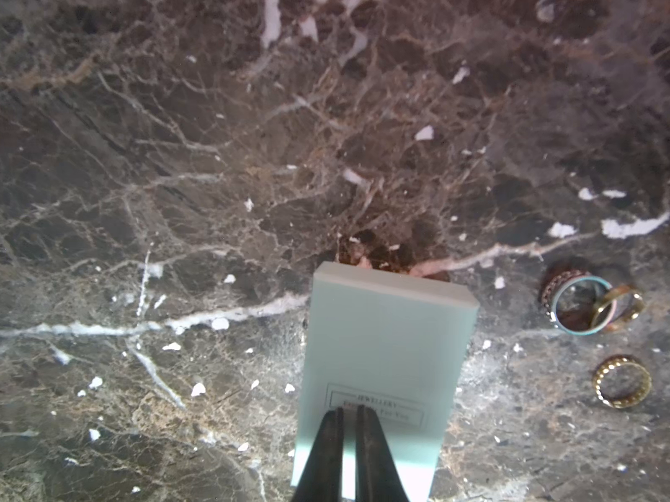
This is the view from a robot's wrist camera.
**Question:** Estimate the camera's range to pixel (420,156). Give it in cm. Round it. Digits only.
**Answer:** 10

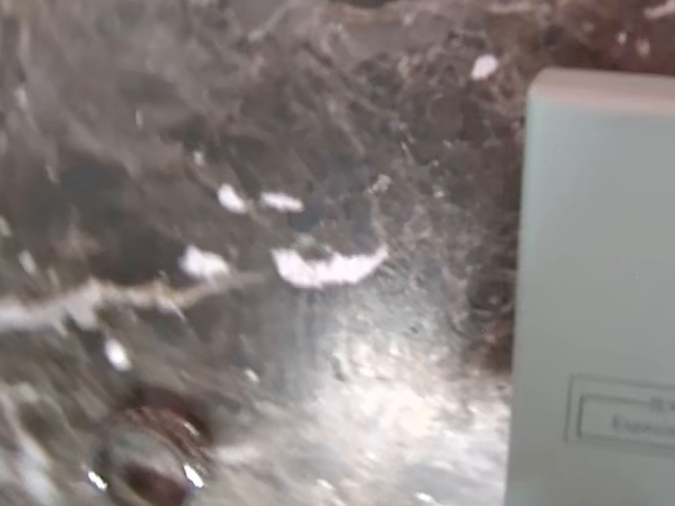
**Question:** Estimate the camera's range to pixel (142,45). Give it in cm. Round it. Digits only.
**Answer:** 12

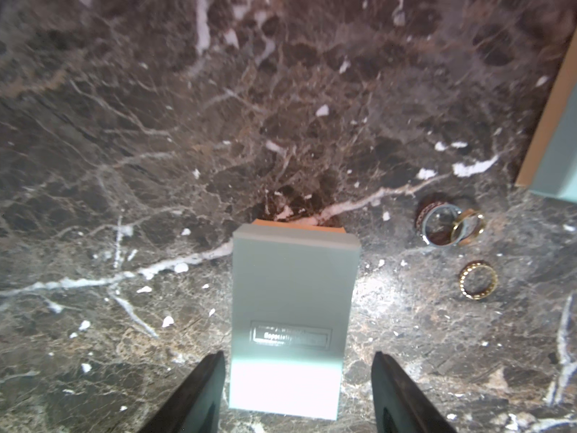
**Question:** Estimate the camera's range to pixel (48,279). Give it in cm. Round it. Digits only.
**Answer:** 15

